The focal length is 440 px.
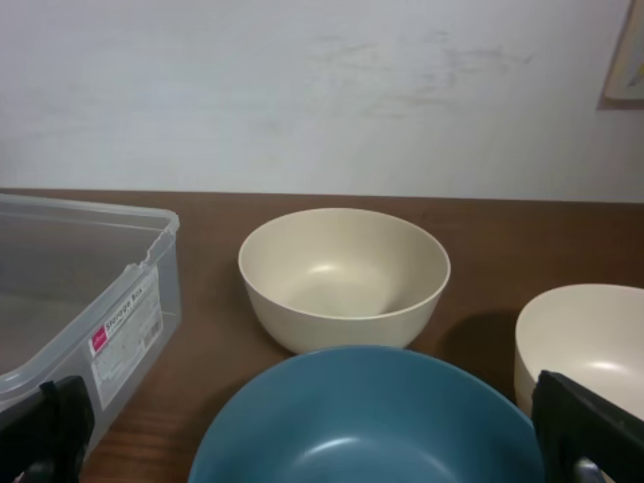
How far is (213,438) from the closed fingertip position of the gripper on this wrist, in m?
0.139

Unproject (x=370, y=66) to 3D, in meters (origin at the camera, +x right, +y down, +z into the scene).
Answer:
(0.061, -0.222, 0.554)

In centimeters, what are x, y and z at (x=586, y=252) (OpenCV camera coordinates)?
(30.0, 1.3, 50.7)

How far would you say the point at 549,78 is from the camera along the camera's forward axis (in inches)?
22.00

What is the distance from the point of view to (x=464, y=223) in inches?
22.25

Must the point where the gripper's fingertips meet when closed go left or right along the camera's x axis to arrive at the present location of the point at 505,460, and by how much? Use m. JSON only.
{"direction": "right", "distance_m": 0.099}

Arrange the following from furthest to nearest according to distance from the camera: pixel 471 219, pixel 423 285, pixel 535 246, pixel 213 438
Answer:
pixel 471 219, pixel 535 246, pixel 423 285, pixel 213 438

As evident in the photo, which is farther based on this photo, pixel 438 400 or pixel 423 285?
pixel 423 285

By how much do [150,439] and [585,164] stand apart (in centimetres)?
62.6

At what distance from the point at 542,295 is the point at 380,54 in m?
0.371

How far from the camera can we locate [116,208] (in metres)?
0.339

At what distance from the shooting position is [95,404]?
0.815ft

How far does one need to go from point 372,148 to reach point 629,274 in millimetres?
331

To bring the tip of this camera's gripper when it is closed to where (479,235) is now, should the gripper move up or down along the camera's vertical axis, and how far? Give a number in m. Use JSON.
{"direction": "up", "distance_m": 0.042}

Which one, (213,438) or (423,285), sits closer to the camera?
(213,438)

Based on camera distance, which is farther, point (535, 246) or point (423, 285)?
point (535, 246)

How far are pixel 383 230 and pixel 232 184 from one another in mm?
292

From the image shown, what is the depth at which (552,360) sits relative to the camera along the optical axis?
0.321 m

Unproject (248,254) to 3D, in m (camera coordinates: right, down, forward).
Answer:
(-0.062, 0.011, 0.364)

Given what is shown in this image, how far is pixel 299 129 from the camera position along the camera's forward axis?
1.947 feet

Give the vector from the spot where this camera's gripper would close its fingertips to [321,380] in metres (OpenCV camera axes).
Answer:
(0.004, 0.048, 0.163)

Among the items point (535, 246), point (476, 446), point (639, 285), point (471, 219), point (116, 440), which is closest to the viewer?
point (476, 446)

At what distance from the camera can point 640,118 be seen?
58.2 centimetres

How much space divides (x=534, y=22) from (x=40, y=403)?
61.8 cm

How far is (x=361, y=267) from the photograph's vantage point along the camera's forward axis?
1.436 feet

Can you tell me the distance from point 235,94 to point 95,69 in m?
0.187

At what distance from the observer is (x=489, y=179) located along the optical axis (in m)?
0.624
